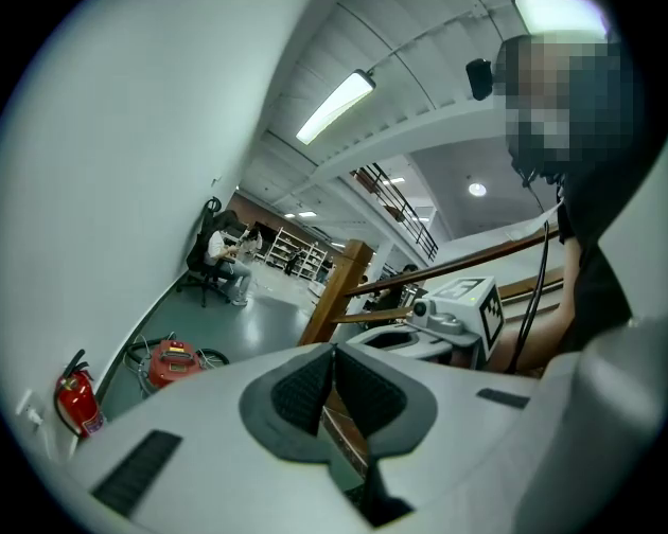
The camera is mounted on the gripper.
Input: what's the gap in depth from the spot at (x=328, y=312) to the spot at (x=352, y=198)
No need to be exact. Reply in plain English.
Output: 2.1 m, approximately.
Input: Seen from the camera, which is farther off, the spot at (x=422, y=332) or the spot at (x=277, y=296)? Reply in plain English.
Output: The spot at (x=277, y=296) sits farther back.
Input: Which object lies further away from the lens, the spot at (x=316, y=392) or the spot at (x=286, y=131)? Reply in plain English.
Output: It's the spot at (x=286, y=131).
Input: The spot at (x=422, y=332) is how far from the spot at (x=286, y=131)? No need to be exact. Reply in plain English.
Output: It's about 3.0 m.
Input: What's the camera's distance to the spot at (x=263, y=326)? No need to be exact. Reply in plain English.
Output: About 1.8 m from the camera.
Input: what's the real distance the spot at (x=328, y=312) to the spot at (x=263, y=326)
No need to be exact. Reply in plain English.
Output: Roughly 1.2 m.
